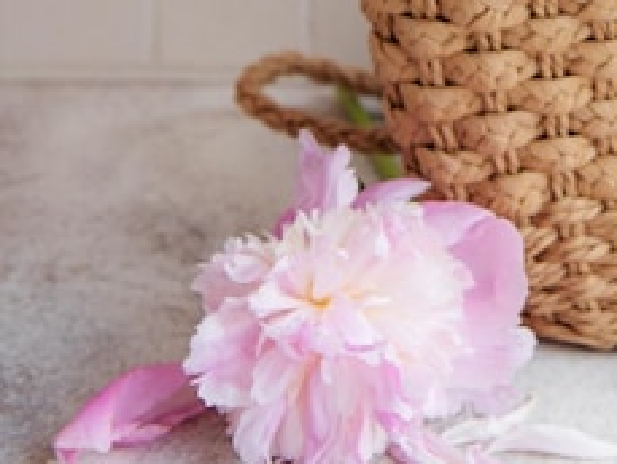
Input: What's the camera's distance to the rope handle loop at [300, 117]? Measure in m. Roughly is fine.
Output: 1.04 m.
